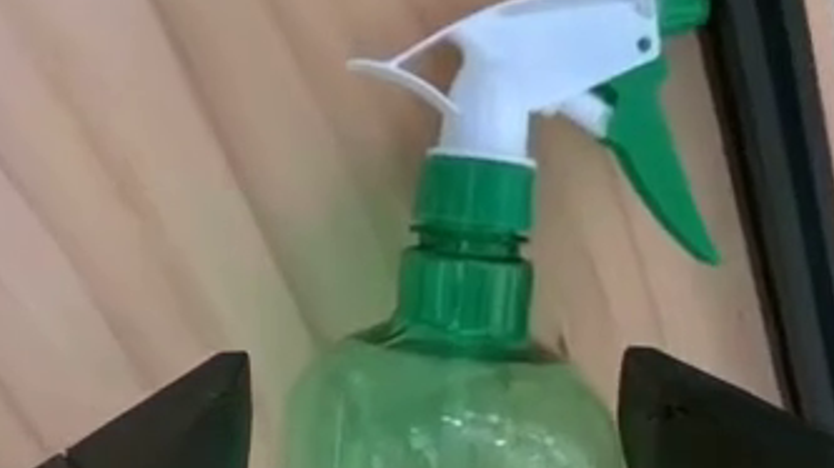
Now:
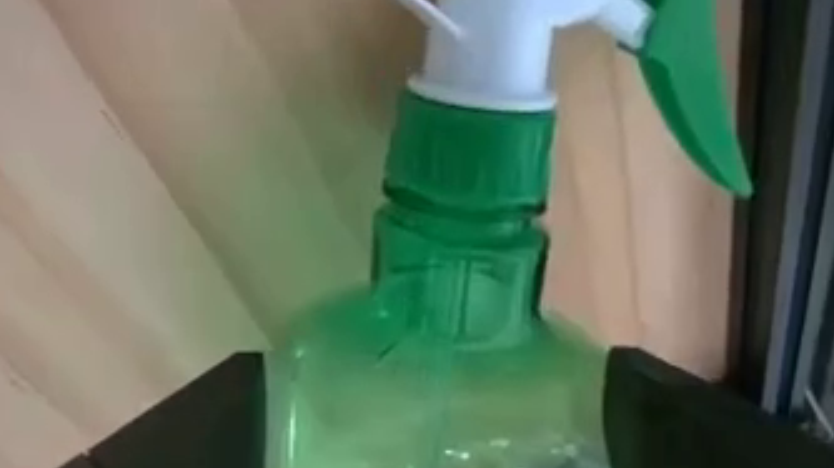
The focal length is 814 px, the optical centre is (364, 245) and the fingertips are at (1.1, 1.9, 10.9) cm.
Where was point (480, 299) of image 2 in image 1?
[470, 297]
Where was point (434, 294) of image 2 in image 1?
[432, 292]
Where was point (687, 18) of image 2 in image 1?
[640, 115]
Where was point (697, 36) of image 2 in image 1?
[652, 129]
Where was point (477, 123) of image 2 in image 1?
[467, 168]
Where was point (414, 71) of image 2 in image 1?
[432, 143]
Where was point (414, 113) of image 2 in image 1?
[429, 168]
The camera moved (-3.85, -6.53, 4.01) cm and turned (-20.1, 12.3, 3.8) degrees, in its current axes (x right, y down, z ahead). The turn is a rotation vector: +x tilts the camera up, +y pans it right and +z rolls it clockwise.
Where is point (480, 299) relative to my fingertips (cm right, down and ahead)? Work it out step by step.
In image 1: (470, 297)
Lens distortion: small
Corrected for the turn = (470, 297) rotated by (20.1, -12.3, -3.8) degrees = (287, 3)
Shift in y = 3 - 299 = -296 px
Pixels from centre = 3 - 245 = -242 px
Depth = (focal length * move down - pixels from centre * move ahead) / shift = (814 * (-6.53) - (-242) * 4.01) / (-296) = (-5315.42 - (-970.42)) / (-296) = -4345 / (-296) = 14.7 cm
Right of the camera = (x - centre x) * depth / focal length = (480 - 364) * 14.7 / 814 = 2.1 cm
Down from the camera = (y - centre y) * depth / focal length = (299 - 245) * 14.7 / 814 = 1.0 cm
Offset = (right, down, depth) - fingertips = (2.1, 1.0, 14.7) - (1.1, 1.9, 10.9) = (1.0, -0.9, 3.8) cm
Is that point where the fingertips would close? no
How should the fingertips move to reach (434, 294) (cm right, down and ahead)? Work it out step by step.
In image 1: (432, 292)
Lens distortion: small
Corrected for the turn = (432, 292) rotated by (20.1, -12.3, -3.8) degrees = (247, -1)
Shift in y = -1 - 294 = -295 px
Pixels from centre = -1 - 245 = -246 px
Depth = (focal length * move down - pixels from centre * move ahead) / shift = (814 * (-6.53) - (-246) * 4.01) / (-295) = (-5315.42 - (-986.46)) / (-295) = -4328.96 / (-295) = 14.7 cm
Right of the camera = (x - centre x) * depth / focal length = (434 - 364) * 14.7 / 814 = 1.3 cm
Down from the camera = (y - centre y) * depth / focal length = (294 - 245) * 14.7 / 814 = 0.9 cm
Offset = (right, down, depth) - fingertips = (1.3, 0.9, 14.7) - (1.1, 1.9, 10.9) = (0.2, -1.0, 3.8) cm
Is that point where the fingertips would close? no
